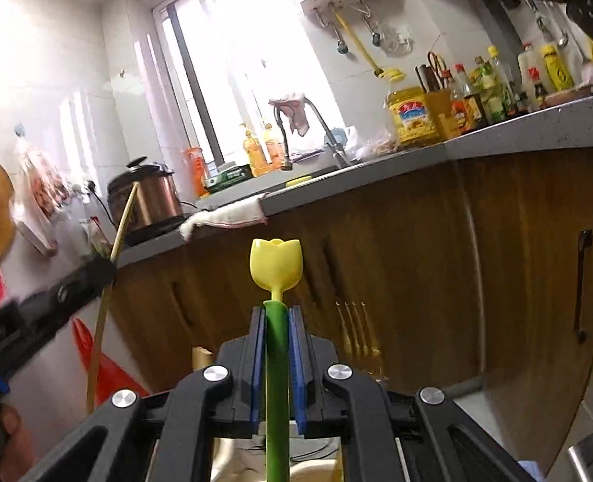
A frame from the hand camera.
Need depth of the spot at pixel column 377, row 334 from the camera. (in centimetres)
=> 74.9
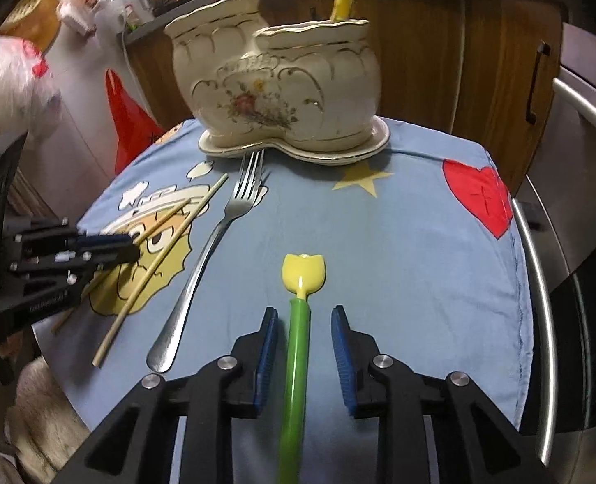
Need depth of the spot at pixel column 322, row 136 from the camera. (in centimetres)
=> 17.1
